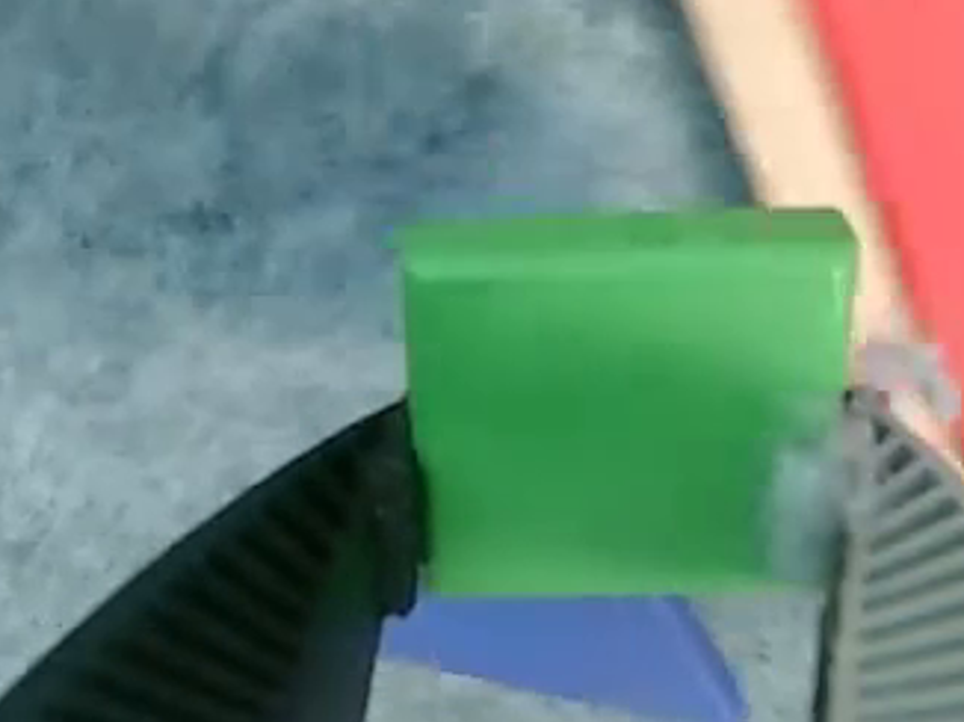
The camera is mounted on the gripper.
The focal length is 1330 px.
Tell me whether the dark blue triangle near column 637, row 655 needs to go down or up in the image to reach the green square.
Up
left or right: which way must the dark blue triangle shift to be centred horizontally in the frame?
Left
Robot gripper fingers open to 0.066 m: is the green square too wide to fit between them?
No
